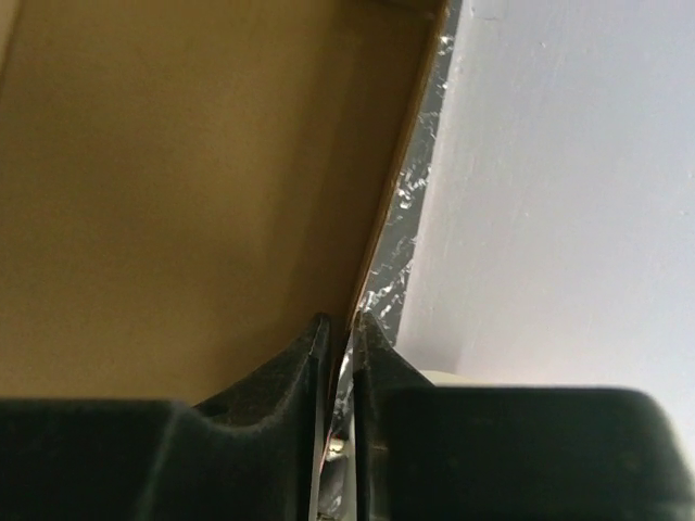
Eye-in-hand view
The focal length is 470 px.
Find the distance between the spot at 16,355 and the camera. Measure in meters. 0.164 meters
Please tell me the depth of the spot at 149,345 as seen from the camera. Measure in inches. 6.7 inches
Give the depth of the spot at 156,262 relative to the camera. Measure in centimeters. 16.7 centimeters
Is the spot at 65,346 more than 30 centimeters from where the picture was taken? no
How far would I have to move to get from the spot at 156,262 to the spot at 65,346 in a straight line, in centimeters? 4.4 centimeters
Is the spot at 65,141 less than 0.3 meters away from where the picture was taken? yes
